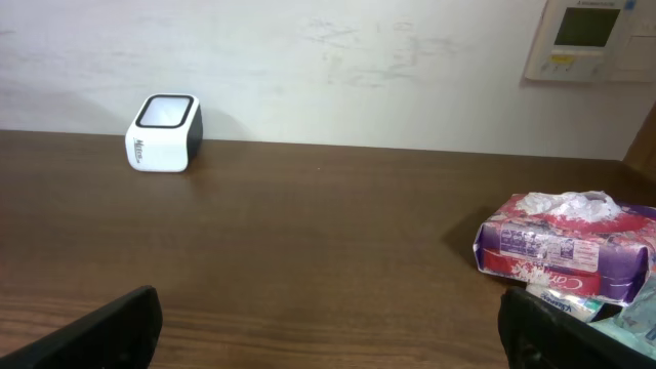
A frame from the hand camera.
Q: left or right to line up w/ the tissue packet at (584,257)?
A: right
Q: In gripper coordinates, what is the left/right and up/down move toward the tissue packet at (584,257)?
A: right: 21.2 centimeters / down: 9.7 centimeters
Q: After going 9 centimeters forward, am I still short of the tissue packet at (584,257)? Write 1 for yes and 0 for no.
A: 1
